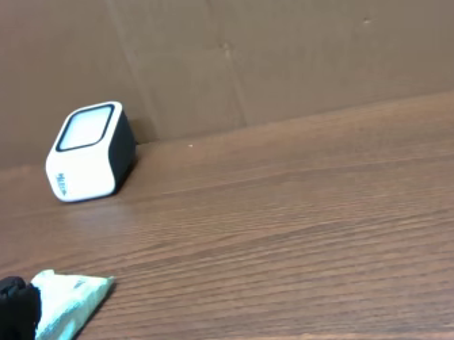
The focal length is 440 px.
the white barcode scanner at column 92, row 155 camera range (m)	0.549
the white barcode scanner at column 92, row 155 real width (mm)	120
